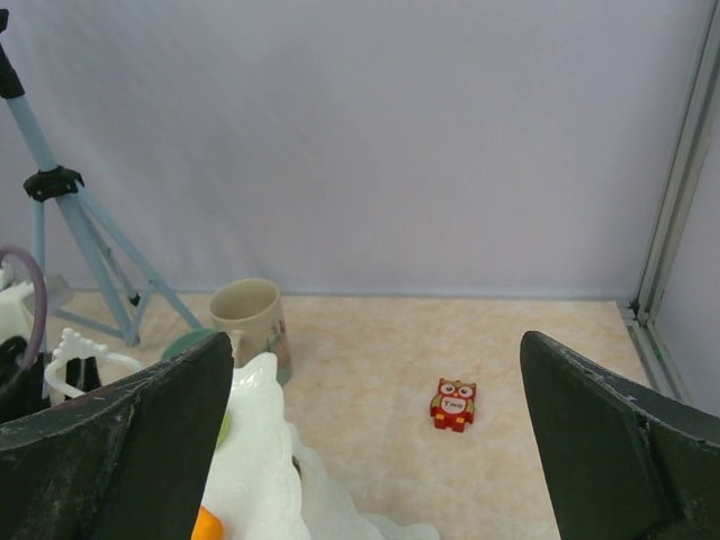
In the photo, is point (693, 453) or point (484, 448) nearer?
point (693, 453)

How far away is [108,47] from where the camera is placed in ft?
2.368

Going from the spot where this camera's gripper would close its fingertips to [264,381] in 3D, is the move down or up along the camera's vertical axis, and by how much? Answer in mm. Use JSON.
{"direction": "down", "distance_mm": 52}

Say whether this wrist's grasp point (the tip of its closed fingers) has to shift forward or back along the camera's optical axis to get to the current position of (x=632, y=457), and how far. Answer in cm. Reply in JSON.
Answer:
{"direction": "back", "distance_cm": 6.6}

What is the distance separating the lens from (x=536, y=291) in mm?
814

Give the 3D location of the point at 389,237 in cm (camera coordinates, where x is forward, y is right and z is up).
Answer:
(81.0, 5.1, 5.3)

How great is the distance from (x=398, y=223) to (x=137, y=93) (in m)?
0.443

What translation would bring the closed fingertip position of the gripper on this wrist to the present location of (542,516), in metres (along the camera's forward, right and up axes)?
(0.339, 0.185, -0.234)

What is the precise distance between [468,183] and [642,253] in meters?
0.302

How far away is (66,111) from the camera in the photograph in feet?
2.591

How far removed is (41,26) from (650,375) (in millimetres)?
998

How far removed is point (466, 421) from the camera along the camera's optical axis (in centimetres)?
59.2

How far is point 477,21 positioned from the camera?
61.5 centimetres

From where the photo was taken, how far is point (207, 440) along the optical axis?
0.414 ft

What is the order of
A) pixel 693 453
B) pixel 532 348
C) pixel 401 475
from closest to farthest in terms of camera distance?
1. pixel 693 453
2. pixel 532 348
3. pixel 401 475

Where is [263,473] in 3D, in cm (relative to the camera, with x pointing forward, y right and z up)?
(27.6, -5.4, -11.4)

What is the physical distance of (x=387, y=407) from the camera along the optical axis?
63.6cm

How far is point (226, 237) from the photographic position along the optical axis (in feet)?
2.846

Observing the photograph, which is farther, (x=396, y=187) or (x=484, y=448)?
(x=396, y=187)

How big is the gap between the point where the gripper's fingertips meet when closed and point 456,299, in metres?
0.680

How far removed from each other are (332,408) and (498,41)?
0.529 metres

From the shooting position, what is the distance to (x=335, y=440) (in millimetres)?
602

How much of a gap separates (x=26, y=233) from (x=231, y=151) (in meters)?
0.463

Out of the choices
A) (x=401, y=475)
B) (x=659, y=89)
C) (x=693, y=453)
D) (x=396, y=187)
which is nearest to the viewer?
(x=693, y=453)

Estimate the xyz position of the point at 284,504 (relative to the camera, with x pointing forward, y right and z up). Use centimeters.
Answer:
(25.4, -3.9, -12.2)

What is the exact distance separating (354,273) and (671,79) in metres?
0.549

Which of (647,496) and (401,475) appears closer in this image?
(647,496)
